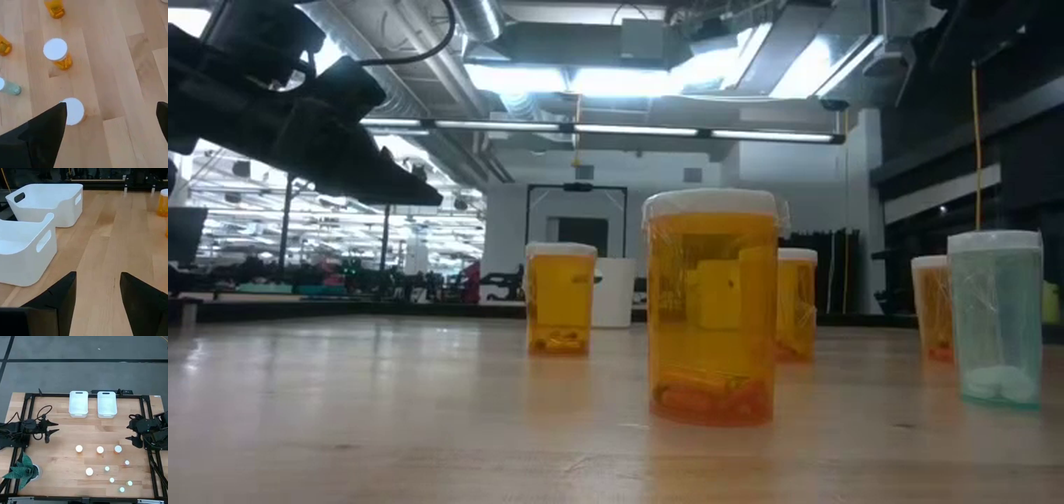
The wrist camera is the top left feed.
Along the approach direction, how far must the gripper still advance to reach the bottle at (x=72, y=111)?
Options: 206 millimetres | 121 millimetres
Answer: 121 millimetres
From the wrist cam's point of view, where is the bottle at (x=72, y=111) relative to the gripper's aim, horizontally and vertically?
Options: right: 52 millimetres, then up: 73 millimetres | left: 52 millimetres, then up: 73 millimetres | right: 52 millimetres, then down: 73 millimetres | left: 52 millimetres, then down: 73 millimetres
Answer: left: 52 millimetres, then down: 73 millimetres
